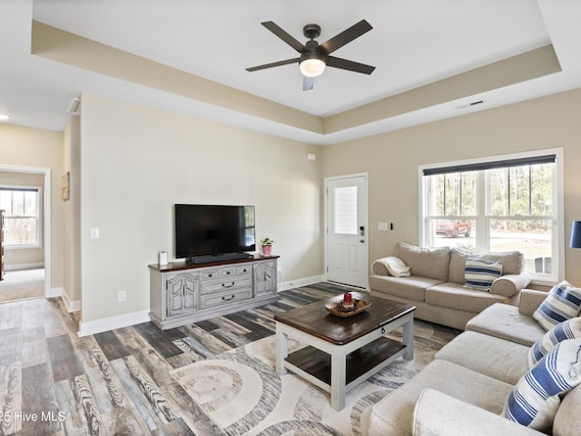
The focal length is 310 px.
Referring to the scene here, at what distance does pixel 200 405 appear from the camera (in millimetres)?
2225

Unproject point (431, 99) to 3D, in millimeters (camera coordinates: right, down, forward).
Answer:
(1788, -1499, 3868)

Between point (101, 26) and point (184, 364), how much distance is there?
3110 mm

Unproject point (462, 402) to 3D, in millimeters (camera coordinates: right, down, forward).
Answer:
(679, 731, 1204)

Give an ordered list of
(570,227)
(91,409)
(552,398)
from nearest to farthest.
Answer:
(552,398) → (91,409) → (570,227)

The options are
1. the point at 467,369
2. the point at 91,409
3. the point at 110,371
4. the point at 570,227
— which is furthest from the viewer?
the point at 570,227

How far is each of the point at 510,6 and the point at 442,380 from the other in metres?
2.86

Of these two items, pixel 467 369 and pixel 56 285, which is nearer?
pixel 467 369

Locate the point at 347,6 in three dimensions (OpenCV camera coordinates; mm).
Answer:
(467, -1715, 2502)

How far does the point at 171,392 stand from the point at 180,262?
6.56 ft

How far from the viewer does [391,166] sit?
197 inches

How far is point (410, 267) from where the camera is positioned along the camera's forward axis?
440 centimetres

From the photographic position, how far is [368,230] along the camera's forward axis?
5380mm

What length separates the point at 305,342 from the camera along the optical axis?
7.71 ft

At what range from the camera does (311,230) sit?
596cm

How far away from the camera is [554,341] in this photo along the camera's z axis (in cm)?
164

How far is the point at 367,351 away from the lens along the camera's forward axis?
2.70 meters

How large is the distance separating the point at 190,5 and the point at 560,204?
427 cm

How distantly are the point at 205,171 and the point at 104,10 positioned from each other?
2223mm

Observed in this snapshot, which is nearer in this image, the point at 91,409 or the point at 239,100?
the point at 91,409

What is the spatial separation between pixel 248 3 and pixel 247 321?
3362mm

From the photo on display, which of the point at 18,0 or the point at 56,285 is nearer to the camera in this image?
the point at 18,0

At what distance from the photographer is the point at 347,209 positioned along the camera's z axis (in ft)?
18.8
